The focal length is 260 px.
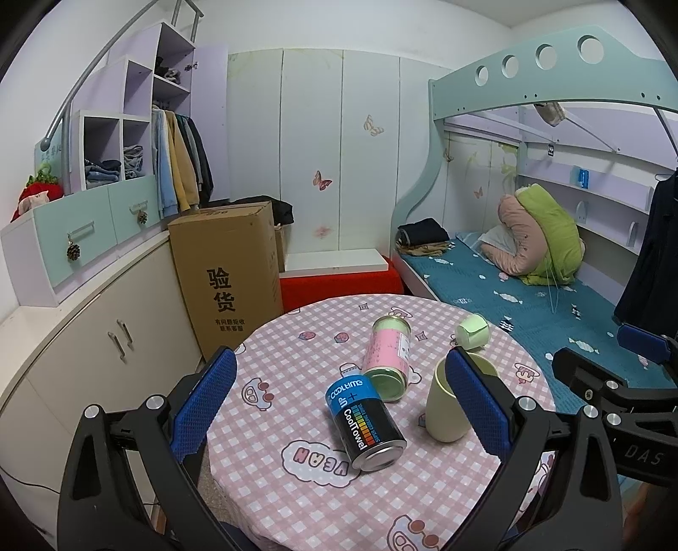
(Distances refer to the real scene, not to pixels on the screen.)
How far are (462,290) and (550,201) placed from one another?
906 mm

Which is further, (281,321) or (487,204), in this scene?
(487,204)

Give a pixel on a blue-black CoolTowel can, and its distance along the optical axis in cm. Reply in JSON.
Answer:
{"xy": [365, 422], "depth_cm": 25.2}

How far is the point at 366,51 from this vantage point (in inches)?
51.41

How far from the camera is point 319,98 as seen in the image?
4.716 feet

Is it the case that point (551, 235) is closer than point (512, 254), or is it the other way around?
point (551, 235)

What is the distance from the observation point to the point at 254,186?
162.7 centimetres

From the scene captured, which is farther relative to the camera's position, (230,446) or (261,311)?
(261,311)

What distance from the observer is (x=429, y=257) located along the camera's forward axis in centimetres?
163.0

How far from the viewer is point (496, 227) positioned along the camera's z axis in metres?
1.54

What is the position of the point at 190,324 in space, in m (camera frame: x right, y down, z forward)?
(-0.772, 0.250, 1.194)

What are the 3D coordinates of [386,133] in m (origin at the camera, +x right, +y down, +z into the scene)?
(0.322, -0.975, 1.584)

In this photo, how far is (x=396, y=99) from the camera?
1.48 m

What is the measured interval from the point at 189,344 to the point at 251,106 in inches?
59.03

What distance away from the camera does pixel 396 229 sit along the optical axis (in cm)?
184.2

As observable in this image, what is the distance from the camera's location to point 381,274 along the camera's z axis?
1.59 metres

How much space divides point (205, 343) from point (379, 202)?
1.44 m

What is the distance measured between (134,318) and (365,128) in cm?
169.1
